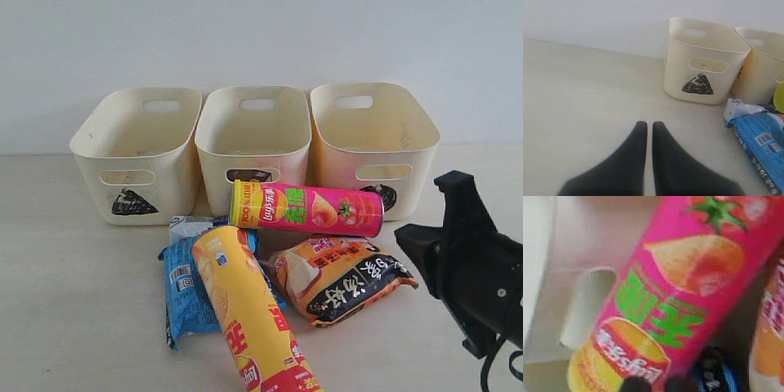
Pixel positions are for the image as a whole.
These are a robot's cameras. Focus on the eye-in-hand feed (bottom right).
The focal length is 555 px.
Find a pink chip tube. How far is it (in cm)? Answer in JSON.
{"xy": [717, 234], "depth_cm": 27.4}
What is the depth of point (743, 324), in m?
0.391
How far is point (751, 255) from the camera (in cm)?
28.0
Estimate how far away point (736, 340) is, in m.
0.397
